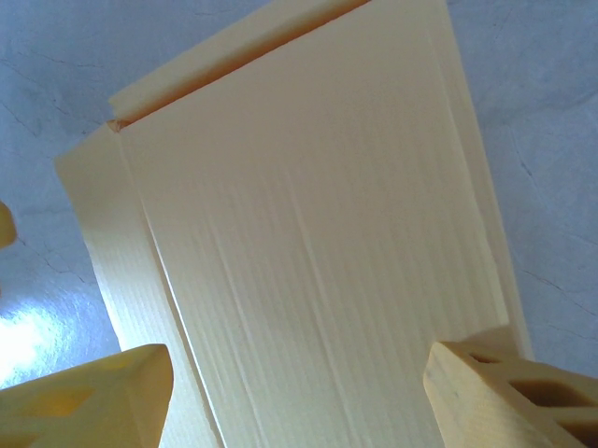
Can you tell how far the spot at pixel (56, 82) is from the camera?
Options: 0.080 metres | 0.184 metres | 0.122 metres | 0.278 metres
0.184 metres
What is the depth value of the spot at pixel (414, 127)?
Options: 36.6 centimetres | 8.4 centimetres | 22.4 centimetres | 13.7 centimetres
8.4 centimetres
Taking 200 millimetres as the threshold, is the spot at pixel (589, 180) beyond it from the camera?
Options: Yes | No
No
